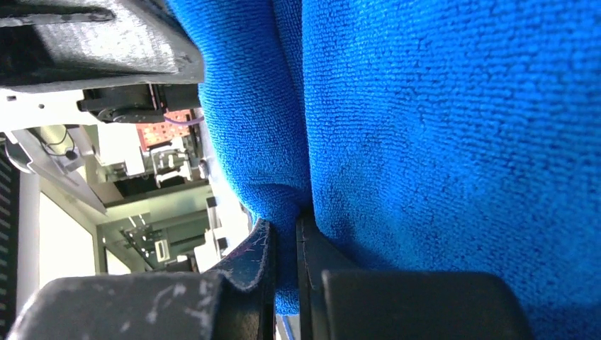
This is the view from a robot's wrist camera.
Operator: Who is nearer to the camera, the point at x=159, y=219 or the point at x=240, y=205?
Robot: The point at x=240, y=205.
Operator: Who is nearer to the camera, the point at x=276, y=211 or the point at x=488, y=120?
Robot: The point at x=488, y=120.
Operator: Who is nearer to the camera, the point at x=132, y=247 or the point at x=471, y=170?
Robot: The point at x=471, y=170.
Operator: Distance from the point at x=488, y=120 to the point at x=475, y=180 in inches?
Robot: 0.5 in.
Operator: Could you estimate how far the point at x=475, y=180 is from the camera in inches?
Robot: 2.5 in.
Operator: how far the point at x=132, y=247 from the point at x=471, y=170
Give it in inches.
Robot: 231.9 in.
